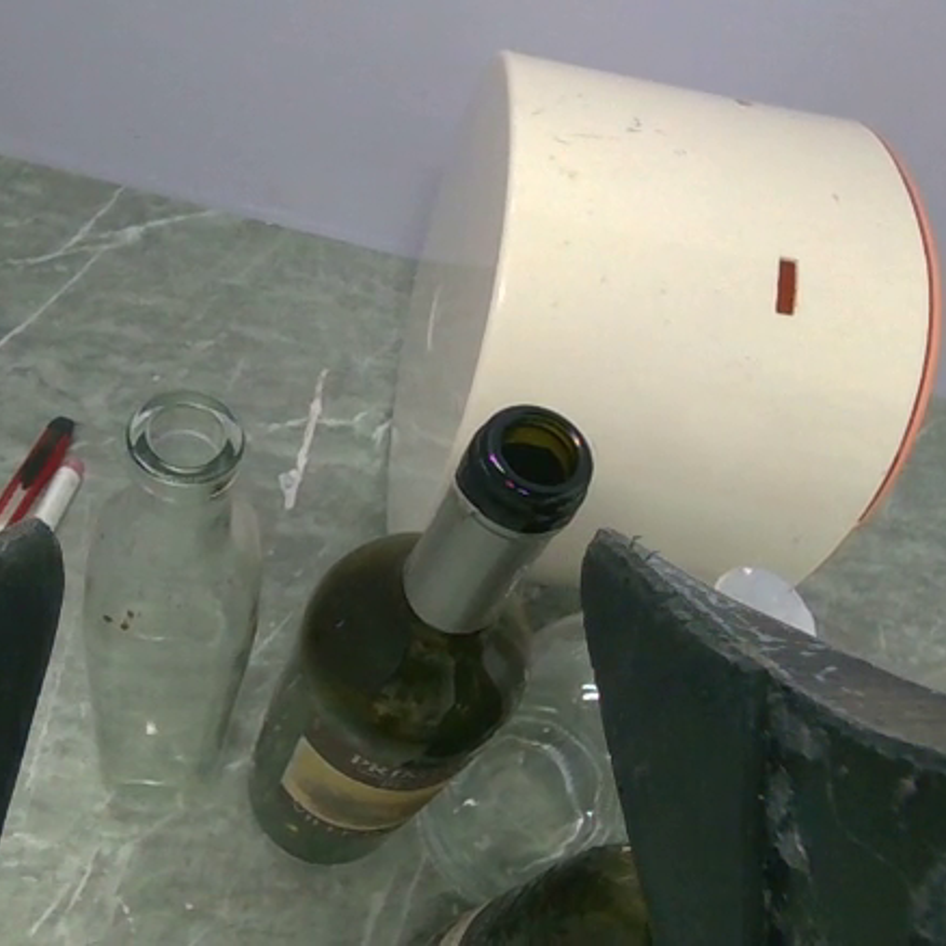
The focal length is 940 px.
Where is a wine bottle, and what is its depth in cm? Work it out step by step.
Pixel: (400, 687)
Endpoints: (314, 593), (524, 672)
Size in the image = √((524 − 314)² + (672 − 593)²) = 224 px
True size ≈ 6.9 cm
Depth = focal length × true size / size in the image = 940 × 6.9 / 224 = 29.0 cm
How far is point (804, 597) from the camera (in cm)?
56.0
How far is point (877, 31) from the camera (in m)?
0.501
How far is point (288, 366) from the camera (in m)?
0.582
